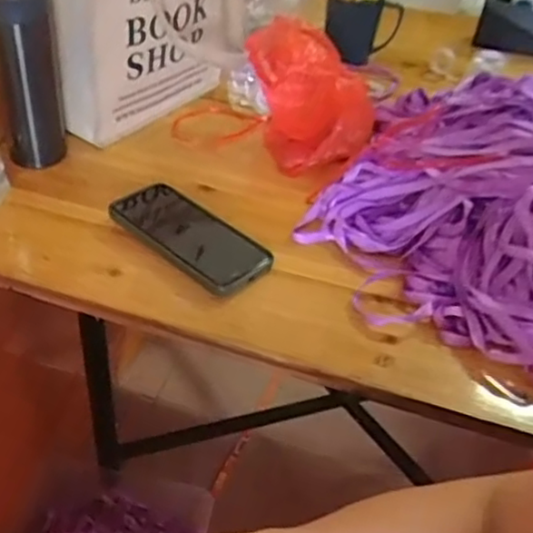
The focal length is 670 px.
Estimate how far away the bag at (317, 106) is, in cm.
73.7
